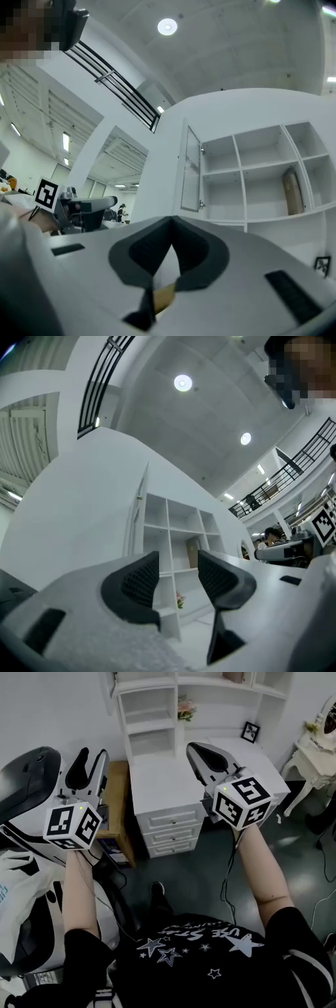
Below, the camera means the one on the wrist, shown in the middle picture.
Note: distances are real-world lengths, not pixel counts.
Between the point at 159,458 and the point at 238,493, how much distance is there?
6.02 meters

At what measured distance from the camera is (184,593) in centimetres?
72.4

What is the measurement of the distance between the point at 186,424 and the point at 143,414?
183.7 cm

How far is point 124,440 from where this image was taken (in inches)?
68.18

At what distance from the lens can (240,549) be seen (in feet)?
4.82

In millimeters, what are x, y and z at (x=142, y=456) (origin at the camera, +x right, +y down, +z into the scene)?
(-482, -862, 1689)

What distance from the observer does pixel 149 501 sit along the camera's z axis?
0.97 metres

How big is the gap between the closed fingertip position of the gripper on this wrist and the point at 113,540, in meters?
0.82

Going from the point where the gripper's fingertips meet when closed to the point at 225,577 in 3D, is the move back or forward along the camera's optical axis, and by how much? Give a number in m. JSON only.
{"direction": "back", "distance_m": 0.051}

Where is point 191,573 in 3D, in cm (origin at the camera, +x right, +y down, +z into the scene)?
(22.5, 71.2, 87.4)

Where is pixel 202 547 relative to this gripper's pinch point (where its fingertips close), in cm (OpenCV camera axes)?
(31.4, 37.5, 78.5)

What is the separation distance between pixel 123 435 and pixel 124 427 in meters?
2.63

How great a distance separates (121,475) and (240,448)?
5.43 meters

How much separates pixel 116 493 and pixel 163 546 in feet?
2.35

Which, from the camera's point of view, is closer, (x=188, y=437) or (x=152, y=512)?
(x=152, y=512)

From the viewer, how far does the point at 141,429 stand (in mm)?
3796

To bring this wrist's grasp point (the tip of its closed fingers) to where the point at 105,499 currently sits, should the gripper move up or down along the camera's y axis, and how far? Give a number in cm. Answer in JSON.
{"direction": "up", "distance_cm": 9.3}

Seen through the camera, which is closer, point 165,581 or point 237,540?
point 165,581

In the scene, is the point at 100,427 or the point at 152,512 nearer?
the point at 152,512

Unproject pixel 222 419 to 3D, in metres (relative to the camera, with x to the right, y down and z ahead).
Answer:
(2.212, -3.621, 3.058)

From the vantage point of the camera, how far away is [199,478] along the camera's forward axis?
5595mm

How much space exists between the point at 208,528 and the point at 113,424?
13.288 ft

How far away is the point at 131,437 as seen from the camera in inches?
77.62

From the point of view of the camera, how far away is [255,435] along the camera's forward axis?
9.961ft

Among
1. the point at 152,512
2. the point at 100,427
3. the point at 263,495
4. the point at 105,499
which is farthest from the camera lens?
the point at 263,495

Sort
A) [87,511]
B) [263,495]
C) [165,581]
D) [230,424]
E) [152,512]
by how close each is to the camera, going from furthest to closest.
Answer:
[263,495] > [230,424] > [152,512] > [87,511] > [165,581]

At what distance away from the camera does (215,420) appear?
315.8cm
